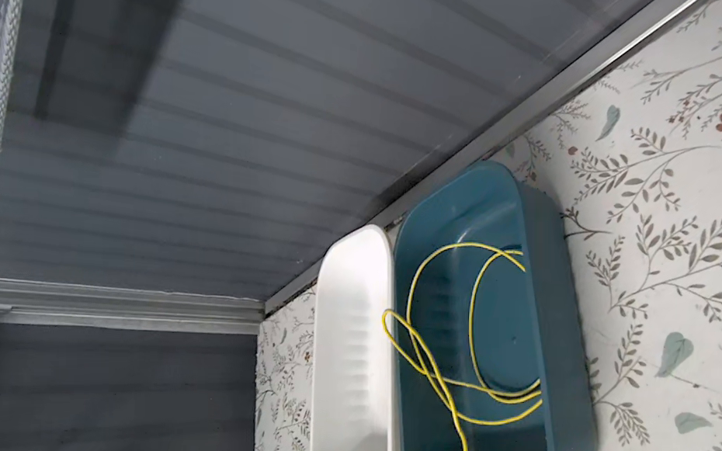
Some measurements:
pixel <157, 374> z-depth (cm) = 90.9
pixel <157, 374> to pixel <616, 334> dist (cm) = 76.1
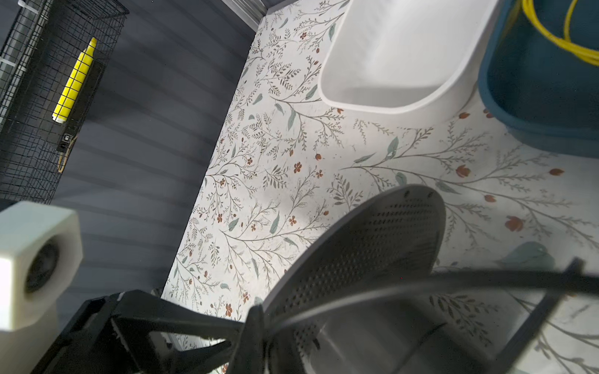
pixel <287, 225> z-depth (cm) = 37.9
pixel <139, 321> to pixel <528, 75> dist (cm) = 34.7
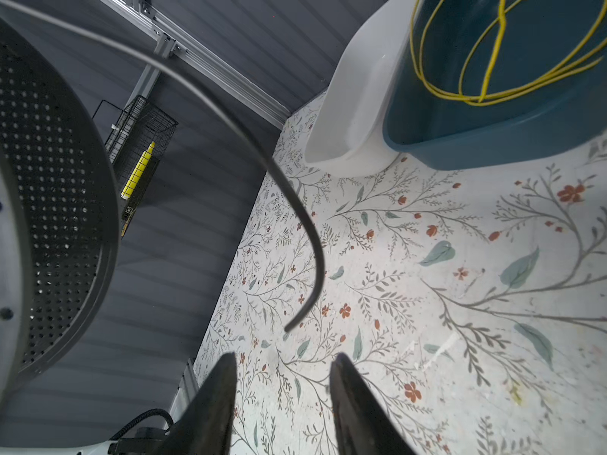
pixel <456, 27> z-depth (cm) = 31.9
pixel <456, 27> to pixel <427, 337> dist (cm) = 33.7
